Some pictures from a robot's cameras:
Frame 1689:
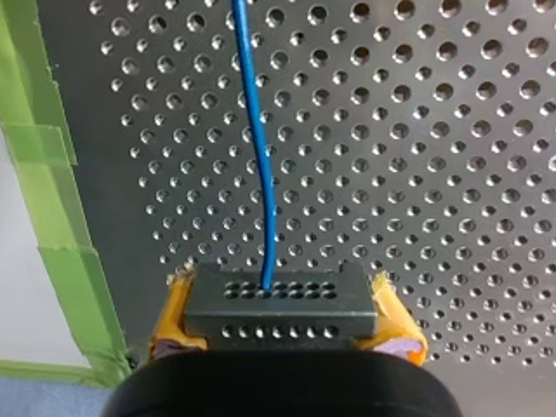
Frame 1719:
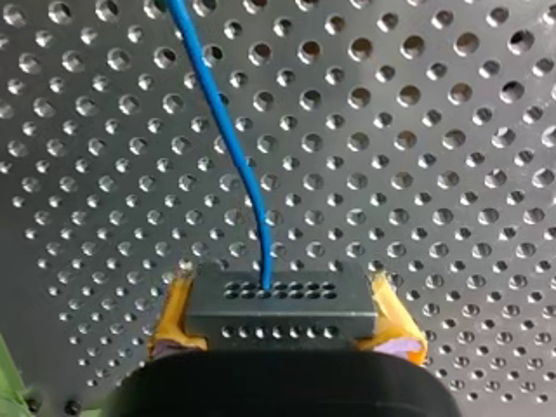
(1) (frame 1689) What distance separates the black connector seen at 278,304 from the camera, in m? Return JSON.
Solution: {"estimate_m": 0.112}
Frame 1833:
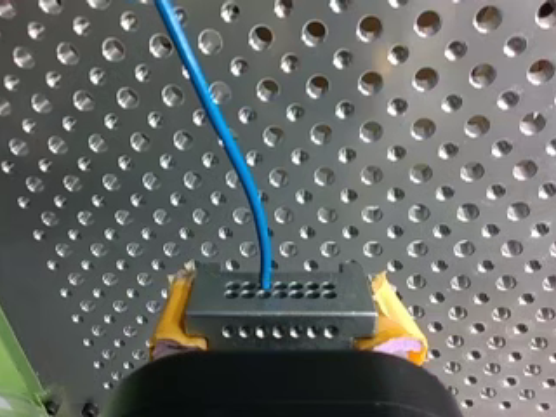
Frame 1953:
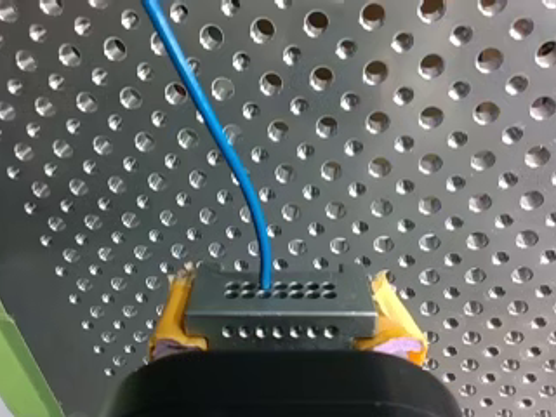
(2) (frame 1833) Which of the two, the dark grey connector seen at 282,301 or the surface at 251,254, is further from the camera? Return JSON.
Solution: {"estimate": "surface at 251,254"}
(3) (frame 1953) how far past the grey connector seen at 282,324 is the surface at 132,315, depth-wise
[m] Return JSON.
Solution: {"estimate_m": 0.180}
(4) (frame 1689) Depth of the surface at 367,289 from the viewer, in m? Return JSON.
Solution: {"estimate_m": 0.119}
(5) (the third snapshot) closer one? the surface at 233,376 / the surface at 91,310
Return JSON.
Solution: {"estimate": "surface at 233,376"}
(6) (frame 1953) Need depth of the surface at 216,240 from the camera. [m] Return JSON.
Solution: {"estimate_m": 0.254}
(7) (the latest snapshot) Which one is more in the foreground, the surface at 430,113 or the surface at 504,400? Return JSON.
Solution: {"estimate": "surface at 430,113"}
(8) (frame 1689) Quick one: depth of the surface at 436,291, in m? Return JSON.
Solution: {"estimate_m": 0.334}
